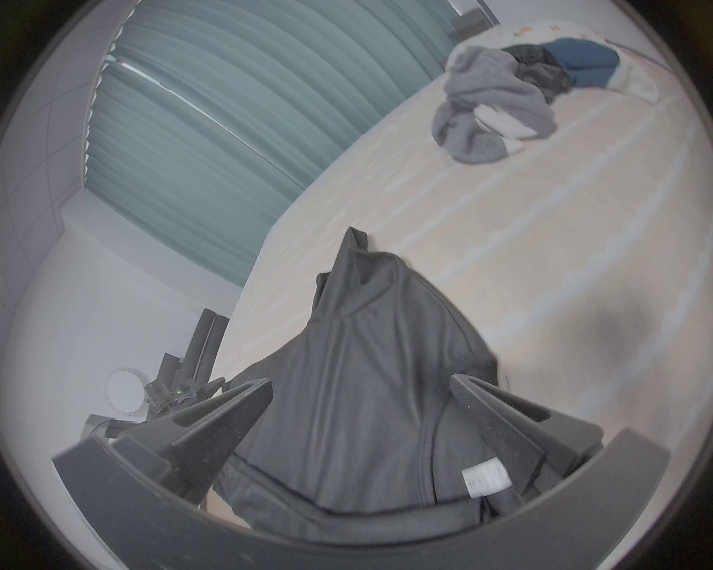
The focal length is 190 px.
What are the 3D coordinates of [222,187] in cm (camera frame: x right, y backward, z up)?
(-114.1, -133.4, 83.7)

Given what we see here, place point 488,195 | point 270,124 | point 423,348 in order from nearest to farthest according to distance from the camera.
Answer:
point 423,348 → point 488,195 → point 270,124

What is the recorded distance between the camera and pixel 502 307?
0.134 m

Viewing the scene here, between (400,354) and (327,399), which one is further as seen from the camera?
(327,399)

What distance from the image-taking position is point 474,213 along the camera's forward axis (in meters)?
0.190

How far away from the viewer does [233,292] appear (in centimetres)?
227.8

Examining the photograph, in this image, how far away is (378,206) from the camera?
1.132 ft

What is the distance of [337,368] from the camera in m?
0.222

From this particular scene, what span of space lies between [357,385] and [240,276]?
251.0cm

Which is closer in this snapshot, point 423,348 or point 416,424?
point 416,424

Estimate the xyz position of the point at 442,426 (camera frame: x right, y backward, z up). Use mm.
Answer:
(66, -119, -107)

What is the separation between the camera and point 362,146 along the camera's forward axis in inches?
28.84

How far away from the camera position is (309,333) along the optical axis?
29.0 cm

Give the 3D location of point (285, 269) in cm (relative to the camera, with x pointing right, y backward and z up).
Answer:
(-21.5, -55.9, 4.7)

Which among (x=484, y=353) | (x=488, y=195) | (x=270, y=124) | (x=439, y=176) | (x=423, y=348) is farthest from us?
(x=270, y=124)

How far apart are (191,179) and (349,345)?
1.995 m

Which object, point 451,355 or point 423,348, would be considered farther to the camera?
point 423,348

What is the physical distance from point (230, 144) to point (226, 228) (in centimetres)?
83.2

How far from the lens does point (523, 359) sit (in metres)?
0.106

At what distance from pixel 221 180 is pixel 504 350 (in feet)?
6.356

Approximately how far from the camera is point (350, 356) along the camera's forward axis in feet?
0.712

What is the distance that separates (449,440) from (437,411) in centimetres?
2.4

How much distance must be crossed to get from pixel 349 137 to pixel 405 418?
1.473m
